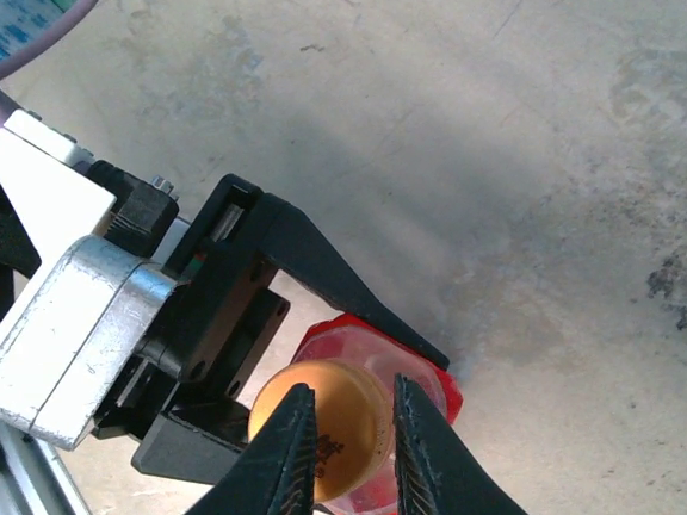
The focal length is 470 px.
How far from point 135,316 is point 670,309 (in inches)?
12.46

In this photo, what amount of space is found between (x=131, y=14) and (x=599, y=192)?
1.549 ft

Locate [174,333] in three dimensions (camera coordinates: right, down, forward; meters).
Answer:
(-0.057, 0.026, 0.160)

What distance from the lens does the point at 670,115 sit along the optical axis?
1.076 ft

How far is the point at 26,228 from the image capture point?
0.367 ft

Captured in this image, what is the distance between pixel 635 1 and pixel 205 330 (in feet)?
1.348

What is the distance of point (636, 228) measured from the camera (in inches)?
12.23

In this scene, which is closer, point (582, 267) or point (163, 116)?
point (582, 267)

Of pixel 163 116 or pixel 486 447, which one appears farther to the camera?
pixel 163 116

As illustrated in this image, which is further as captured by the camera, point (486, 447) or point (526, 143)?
point (526, 143)

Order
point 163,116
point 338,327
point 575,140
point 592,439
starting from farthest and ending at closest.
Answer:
point 163,116
point 575,140
point 592,439
point 338,327

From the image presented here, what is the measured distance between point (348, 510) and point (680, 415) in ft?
0.789

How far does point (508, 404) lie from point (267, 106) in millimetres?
302

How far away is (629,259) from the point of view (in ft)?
1.003

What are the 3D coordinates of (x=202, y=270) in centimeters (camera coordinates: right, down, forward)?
(-5.0, 0.4, 16.6)

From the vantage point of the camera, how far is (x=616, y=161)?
0.327m

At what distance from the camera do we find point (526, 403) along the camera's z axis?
0.294 meters

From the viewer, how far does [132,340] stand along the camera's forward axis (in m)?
0.103

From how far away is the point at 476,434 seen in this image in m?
0.295

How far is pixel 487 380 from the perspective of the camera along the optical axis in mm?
303

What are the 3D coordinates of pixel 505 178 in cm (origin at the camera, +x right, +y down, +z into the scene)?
(11.9, -5.8, 34.0)

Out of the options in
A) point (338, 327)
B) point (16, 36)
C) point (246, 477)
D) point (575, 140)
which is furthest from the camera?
point (16, 36)

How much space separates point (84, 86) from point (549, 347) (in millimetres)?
478
